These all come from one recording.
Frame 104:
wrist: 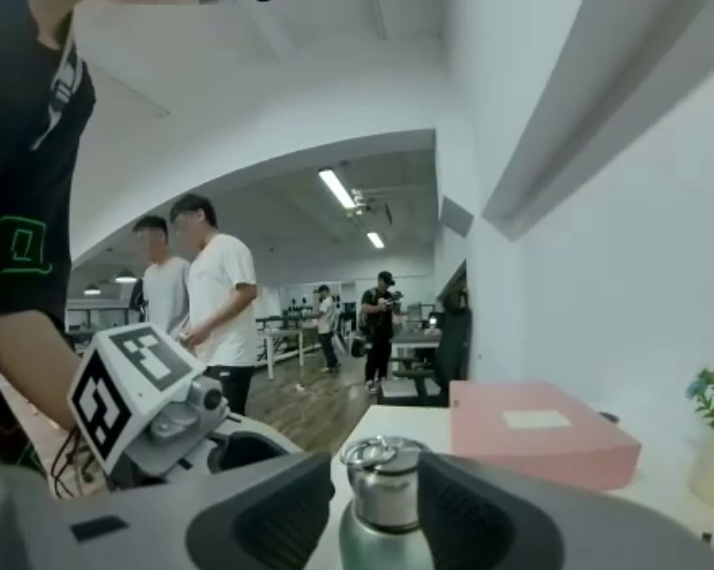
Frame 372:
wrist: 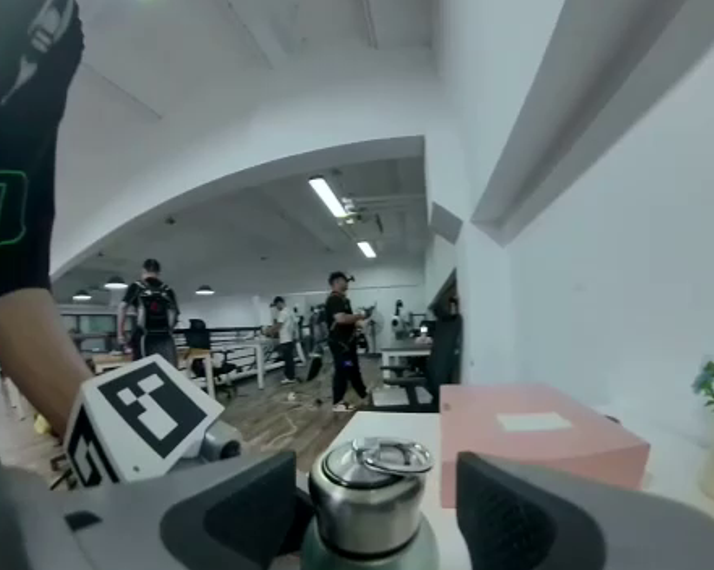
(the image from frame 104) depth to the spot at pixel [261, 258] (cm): 511.3
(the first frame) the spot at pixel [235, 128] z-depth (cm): 187.5
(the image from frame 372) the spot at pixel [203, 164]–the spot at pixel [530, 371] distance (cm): 264.7
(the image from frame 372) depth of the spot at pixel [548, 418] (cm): 23.6
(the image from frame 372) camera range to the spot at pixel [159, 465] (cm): 7.8
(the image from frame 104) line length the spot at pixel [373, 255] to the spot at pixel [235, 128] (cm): 342.9
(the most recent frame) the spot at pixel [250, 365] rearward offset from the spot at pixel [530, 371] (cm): 337.7
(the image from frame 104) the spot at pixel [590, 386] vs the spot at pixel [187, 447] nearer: spot at pixel [187, 447]
